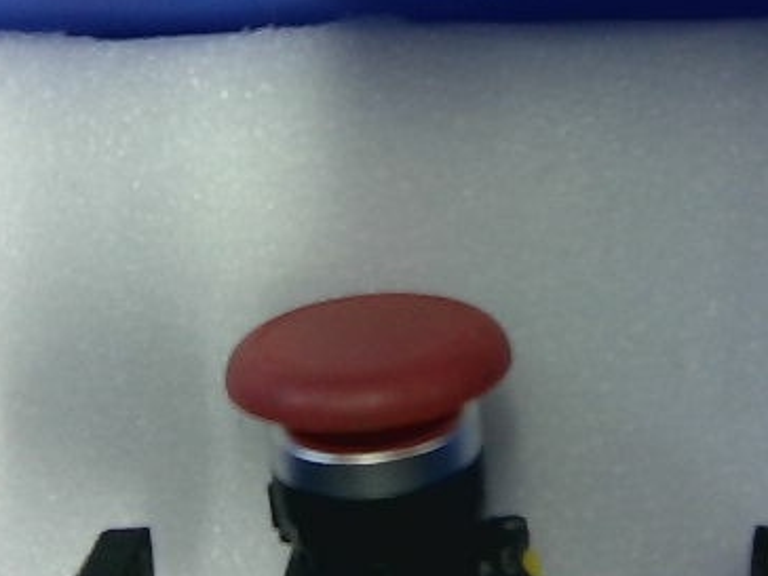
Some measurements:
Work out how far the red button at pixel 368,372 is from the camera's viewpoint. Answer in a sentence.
The red button at pixel 368,372 has a depth from the camera of 12.9 cm.

